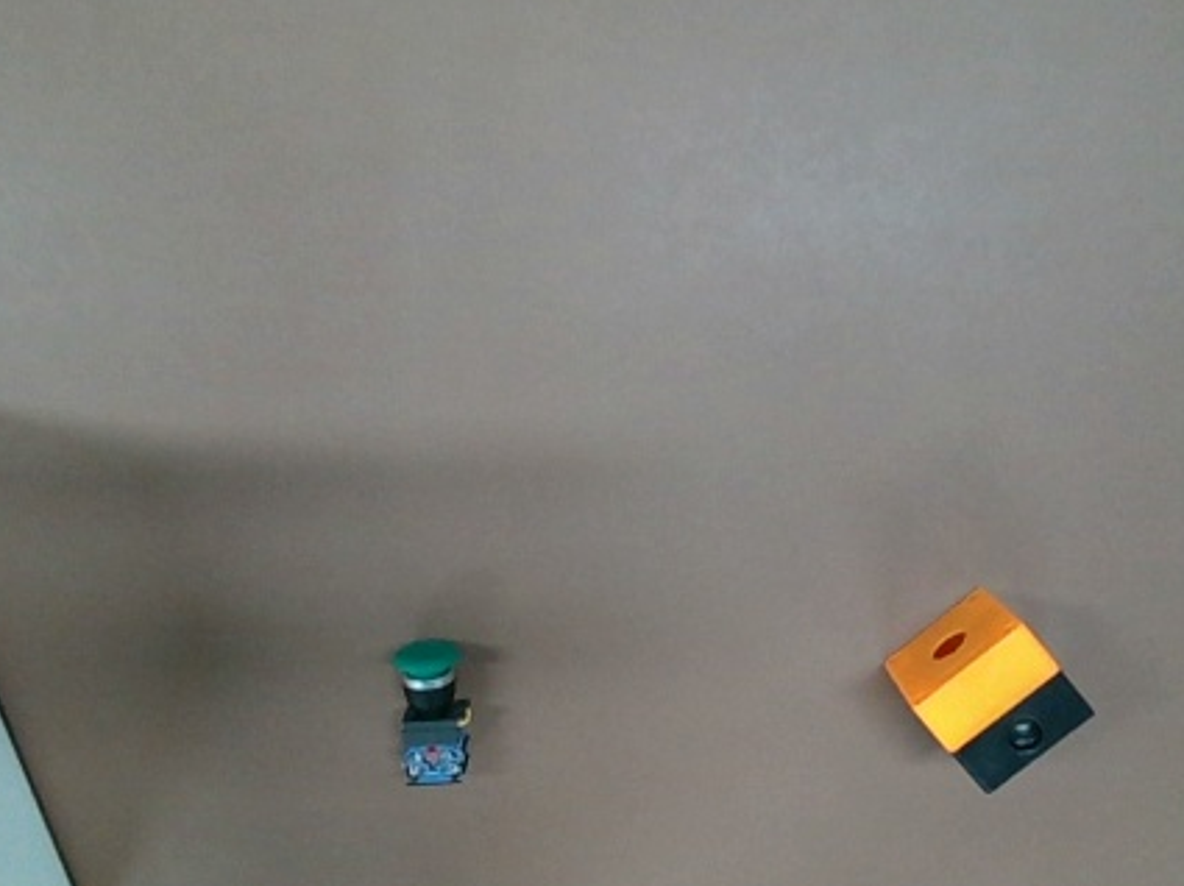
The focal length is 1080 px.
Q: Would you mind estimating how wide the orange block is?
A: around 2.8 in
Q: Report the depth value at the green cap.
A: around 23.9 in
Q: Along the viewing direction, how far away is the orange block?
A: around 21.8 in
